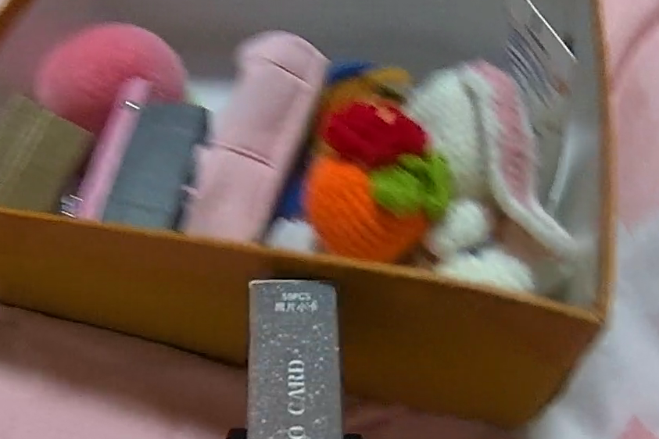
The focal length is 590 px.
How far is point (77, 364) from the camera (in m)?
0.28
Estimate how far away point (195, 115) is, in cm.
25.3
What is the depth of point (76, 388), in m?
0.27
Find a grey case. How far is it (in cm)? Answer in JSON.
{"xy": [154, 160], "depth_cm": 24.3}
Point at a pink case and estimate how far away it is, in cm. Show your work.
Pixel: (256, 134)
Edges: (212, 124), (297, 156)
Span in pixels = sqrt((297 - 212)^2 + (156 - 124)^2) = 91 px
True span: about 3.8 cm
Distance = focal length * true span / span in pixels = 590 * 3.8 / 91 = 24.6 cm
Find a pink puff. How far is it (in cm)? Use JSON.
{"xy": [104, 71], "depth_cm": 28.1}
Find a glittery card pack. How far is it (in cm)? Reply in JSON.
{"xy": [295, 408], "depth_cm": 12.6}
